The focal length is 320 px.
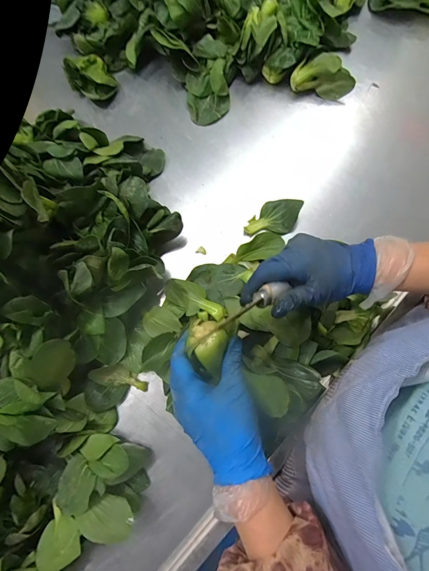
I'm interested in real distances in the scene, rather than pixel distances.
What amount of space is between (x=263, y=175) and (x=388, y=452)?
414mm

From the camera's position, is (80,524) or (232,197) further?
(232,197)

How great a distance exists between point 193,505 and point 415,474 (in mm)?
317

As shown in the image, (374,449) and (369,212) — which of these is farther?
(369,212)

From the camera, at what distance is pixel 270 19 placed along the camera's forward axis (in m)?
0.476

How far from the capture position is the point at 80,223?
410 mm

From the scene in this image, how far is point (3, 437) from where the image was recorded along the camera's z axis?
0.350m

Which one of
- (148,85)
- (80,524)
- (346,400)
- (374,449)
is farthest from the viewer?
(148,85)

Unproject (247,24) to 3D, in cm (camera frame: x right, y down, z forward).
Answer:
(4.9, -38.7, 46.8)

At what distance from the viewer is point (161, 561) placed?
0.414 meters

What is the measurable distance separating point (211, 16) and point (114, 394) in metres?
0.600

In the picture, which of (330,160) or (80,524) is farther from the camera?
(330,160)

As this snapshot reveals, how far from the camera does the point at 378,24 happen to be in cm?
55.0

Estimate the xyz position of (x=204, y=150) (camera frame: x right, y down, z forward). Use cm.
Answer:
(-1.7, -22.3, 52.2)

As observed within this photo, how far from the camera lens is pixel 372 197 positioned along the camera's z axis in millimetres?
501

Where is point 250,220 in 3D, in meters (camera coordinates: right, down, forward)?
(0.056, -0.101, 0.491)

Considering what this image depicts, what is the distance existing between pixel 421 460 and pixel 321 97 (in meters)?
0.538

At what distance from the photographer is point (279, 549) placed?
23.9cm

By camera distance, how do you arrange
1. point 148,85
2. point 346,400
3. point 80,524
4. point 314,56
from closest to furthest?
1. point 346,400
2. point 80,524
3. point 314,56
4. point 148,85

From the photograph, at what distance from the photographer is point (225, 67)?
0.510 meters

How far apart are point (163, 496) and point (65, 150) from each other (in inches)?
18.90

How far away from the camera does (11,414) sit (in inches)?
13.56

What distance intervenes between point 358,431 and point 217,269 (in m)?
0.286
